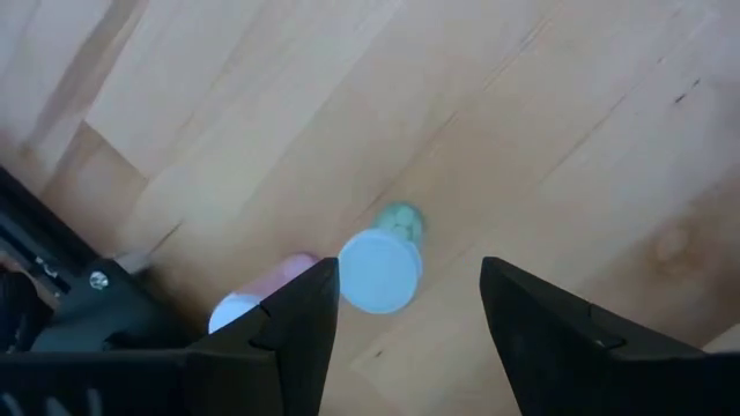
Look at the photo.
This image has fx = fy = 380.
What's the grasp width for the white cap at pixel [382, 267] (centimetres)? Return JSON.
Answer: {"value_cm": 2.6}
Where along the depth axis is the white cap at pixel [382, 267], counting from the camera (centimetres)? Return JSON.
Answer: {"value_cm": 11.7}
